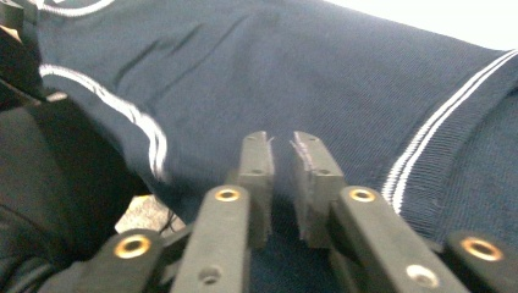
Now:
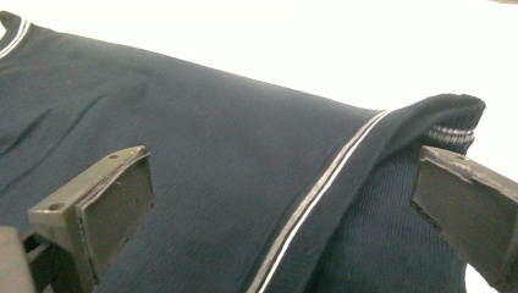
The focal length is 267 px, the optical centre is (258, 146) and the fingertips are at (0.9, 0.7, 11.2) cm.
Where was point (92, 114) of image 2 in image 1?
[240, 29]
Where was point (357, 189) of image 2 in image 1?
[493, 102]
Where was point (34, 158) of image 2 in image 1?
[199, 56]
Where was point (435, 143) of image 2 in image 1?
out of view
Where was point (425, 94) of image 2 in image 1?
out of view
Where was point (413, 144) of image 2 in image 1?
out of view
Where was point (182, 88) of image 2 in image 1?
[312, 17]
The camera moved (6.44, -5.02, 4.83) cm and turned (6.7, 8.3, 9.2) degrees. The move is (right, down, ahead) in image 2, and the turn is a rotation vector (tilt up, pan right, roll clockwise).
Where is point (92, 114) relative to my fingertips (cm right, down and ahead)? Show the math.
Match in image 1: (240, 29)
Lens distortion: small
Corrected for the turn = (240, 29) rotated by (-6.7, -8.3, -9.2) degrees = (186, 69)
Parallax in x = 186 - 92 = 94 px
Pixels from centre = 186 - 258 = -72 px
Depth = (focal length × move right - pixels from centre × move ahead) / parallax = (267 × 6.44 - (-72) × 4.83) / 94 = (1719.48 - (-347.76)) / 94 = 2067.24 / 94 = 22.0 cm
Right of the camera ≈ -13.9 cm
Down from the camera ≈ -2.7 cm
From the fingertips = (right, down, depth) - fingertips = (-13.9, -2.7, 22.0) - (0.9, 0.7, 11.2) = (-14.8, -3.4, 10.8) cm
Between the fingers? no
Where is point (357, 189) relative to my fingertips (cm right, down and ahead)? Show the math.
Match in image 1: (493, 102)
Lens distortion: small
Corrected for the turn = (493, 102) rotated by (-6.7, -8.3, -9.2) degrees = (422, 107)
Parallax in y = 107 - 189 = -82 px
Pixels from centre = 107 - 146 = -39 px
Depth = (focal length × move down - pixels from centre × move ahead) / parallax = (267 × (-5.02) - (-39) × 4.83) / (-82) = (-1340.34 - (-188.37)) / (-82) = -1151.97 / (-82) = 14.0 cm
Right of the camera = (x - centre x) × depth / focal length = (357 - 258) × 14.0 / 267 = 5.2 cm
Down from the camera = (y - centre y) × depth / focal length = (189 - 146) × 14.0 / 267 = 2.3 cm
From the fingertips = (right, down, depth) - fingertips = (5.2, 2.3, 14.0) - (0.9, 0.7, 11.2) = (4.3, 1.6, 2.8) cm
Between the fingers? no
